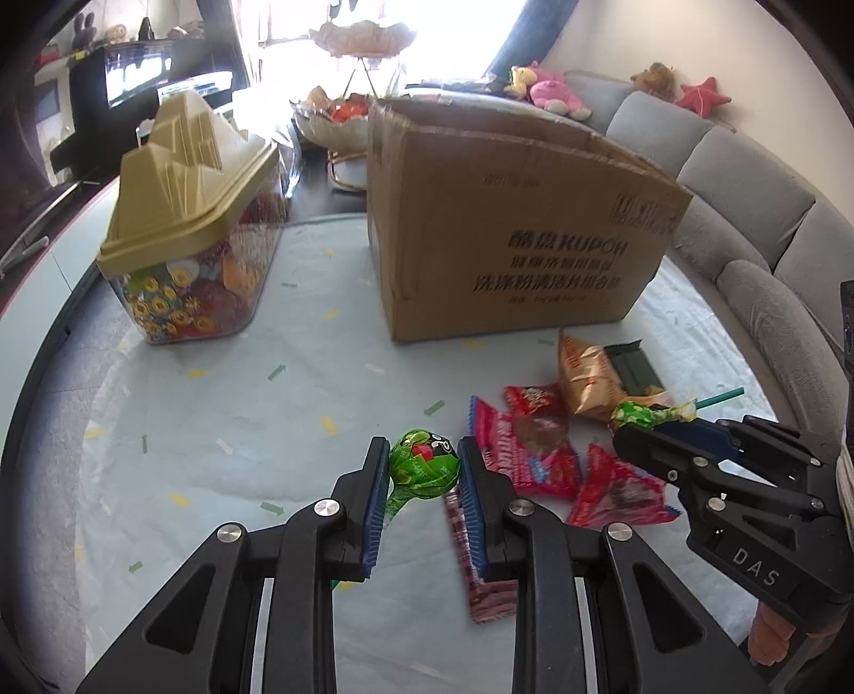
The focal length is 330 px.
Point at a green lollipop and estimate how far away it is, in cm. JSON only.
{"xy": [425, 466], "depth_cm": 10.7}
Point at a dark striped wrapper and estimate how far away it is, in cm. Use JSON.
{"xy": [487, 600], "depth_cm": 13.1}
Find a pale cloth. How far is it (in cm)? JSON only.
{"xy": [214, 427], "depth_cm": 18.1}
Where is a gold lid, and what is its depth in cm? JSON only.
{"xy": [198, 235], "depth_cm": 15.8}
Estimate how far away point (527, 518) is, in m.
0.07
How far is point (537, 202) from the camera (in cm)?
16.0
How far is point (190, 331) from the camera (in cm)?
21.4
